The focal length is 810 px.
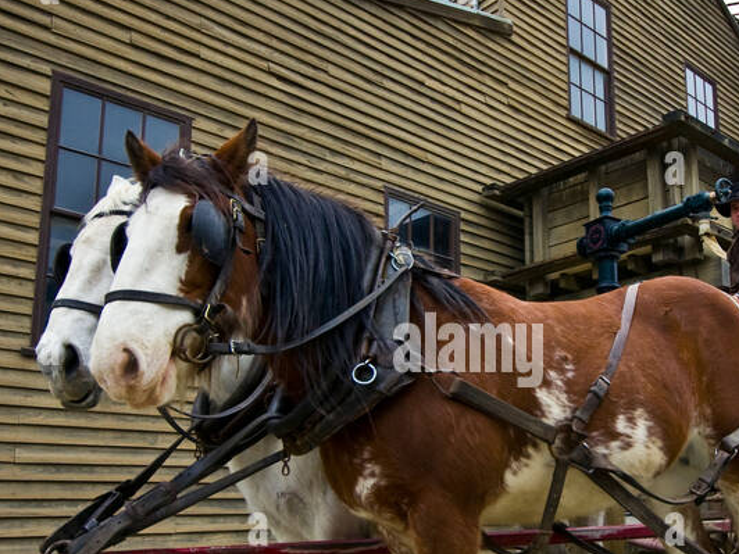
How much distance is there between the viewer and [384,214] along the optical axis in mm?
8942

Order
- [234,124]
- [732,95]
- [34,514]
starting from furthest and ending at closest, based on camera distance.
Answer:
1. [732,95]
2. [234,124]
3. [34,514]

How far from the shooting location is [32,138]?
7133mm

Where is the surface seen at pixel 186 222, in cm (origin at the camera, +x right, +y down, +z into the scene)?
(-53, -14, 258)

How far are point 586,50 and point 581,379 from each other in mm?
10428

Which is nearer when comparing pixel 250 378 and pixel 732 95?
pixel 250 378

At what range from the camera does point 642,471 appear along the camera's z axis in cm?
296

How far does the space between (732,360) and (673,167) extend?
17.9 feet

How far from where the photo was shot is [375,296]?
2727 millimetres

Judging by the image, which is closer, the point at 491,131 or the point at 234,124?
the point at 234,124

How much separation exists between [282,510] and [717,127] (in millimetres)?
13667

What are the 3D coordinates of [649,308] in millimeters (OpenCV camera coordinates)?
(1199, 137, 3343)

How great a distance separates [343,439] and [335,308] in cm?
44

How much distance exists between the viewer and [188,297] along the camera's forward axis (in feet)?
8.21

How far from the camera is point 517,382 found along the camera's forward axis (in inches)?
112

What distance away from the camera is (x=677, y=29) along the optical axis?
14360 mm

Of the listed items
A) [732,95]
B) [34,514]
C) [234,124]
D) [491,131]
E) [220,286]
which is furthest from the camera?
[732,95]

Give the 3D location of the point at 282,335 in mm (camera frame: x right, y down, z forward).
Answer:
(-268, 199, 2651)

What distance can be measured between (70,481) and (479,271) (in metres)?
5.14

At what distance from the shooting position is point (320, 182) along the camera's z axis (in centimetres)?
851

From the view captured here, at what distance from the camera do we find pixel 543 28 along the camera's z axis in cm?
1160

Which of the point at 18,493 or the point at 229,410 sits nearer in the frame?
the point at 229,410

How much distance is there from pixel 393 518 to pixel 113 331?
1023 millimetres
